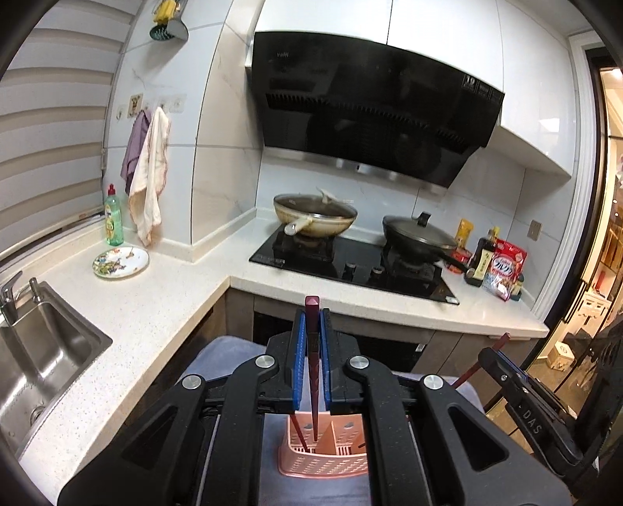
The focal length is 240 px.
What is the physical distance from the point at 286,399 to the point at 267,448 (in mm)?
376

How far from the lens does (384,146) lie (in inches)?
35.86

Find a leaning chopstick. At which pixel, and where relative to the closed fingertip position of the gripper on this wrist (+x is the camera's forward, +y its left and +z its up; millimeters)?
[300,435], offset (123, 15, -212)

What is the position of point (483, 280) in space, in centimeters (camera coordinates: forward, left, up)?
(90.4, -79.6, -12.8)

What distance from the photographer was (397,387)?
2.52 inches

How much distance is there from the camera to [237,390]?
63mm

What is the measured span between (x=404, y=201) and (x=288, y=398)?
118.8 centimetres

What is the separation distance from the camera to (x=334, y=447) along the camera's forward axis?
25.3 centimetres

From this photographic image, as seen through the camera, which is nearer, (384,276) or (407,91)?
(407,91)

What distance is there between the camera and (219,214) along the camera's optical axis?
835 millimetres

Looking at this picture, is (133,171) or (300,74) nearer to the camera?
(133,171)

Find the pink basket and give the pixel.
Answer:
[323, 465]

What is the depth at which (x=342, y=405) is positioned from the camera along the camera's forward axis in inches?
2.55

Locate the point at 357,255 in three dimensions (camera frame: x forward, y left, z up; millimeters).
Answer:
(977, -185, -14)

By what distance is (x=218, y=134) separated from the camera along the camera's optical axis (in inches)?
26.15

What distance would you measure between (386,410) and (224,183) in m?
0.878

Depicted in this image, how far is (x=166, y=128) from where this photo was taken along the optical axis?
53.7cm

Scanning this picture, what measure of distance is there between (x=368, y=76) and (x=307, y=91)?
219 millimetres
